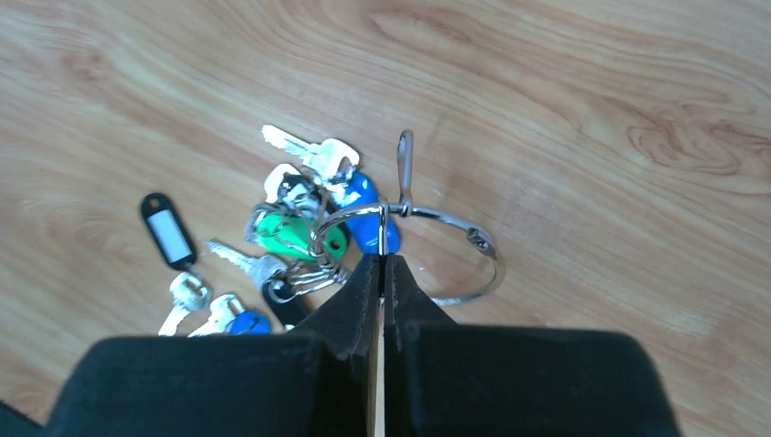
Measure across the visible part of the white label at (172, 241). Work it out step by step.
Actual size ≈ 2.9 cm
Edge pixels: (158, 213), (181, 258)
Size in the image = √((181 - 158)² + (258 - 213)²) = 51 px
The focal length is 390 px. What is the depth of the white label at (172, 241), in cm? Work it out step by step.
Distance = focal length × actual size / size in the image = 390 × 2.9 / 51 = 22.2 cm
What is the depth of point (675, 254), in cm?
17.5
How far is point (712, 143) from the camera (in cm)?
16.2
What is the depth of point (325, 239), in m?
0.201
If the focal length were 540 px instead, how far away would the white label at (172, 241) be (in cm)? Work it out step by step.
Distance = focal length × actual size / size in the image = 540 × 2.9 / 51 = 30.7 cm
